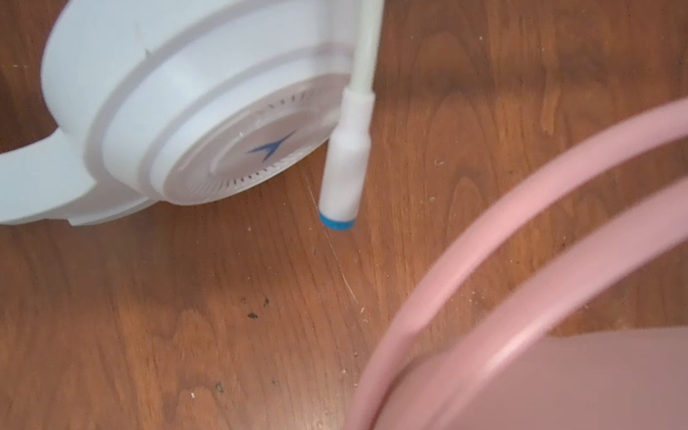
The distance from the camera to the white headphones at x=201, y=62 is 9.2 centimeters.
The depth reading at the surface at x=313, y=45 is 10.2 centimeters.
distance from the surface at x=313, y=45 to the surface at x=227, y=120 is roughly 2.7 centimeters
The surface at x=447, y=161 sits 19.1 centimeters from the camera.
